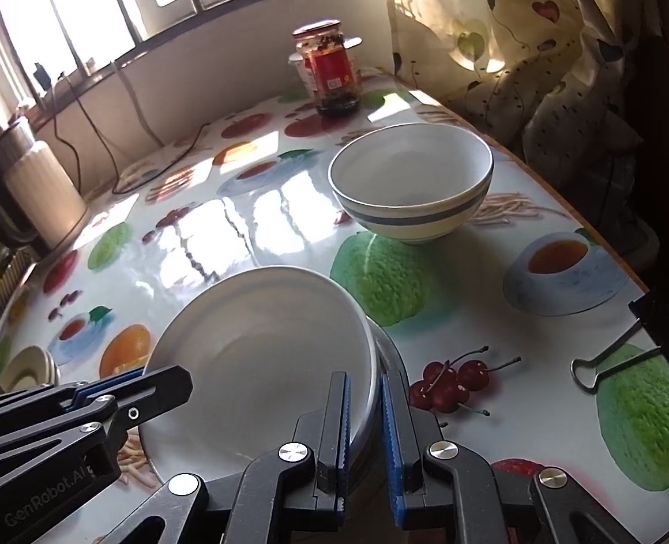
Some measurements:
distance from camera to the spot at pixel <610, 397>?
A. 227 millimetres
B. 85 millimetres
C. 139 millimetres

C.

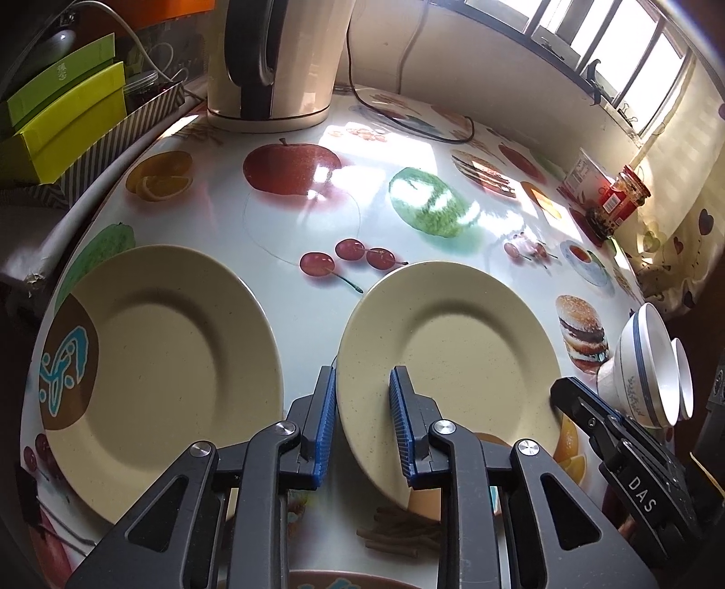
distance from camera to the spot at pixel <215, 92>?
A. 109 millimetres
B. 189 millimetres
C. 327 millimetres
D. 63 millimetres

B.

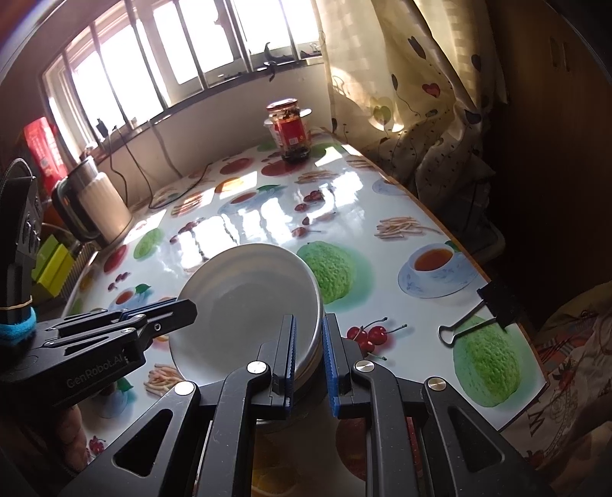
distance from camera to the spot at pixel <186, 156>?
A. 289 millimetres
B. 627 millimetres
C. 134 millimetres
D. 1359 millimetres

B.

